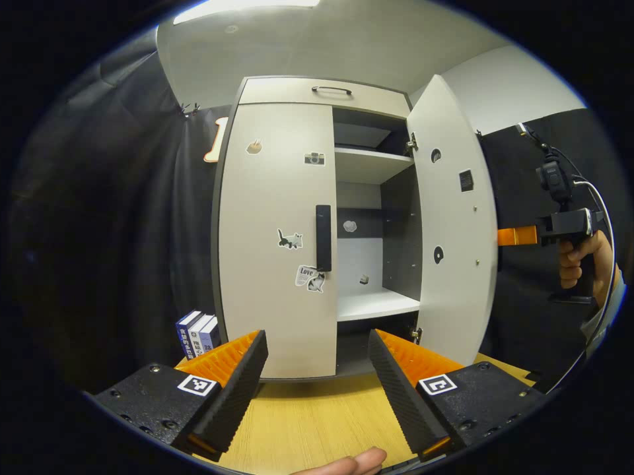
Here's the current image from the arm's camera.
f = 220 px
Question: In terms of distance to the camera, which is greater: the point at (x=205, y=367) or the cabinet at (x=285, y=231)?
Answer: cabinet at (x=285, y=231)

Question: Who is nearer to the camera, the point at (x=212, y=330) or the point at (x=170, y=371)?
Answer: point at (x=170, y=371)

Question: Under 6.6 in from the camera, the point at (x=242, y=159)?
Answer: Nope

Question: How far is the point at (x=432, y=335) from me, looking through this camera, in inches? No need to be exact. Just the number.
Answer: 15

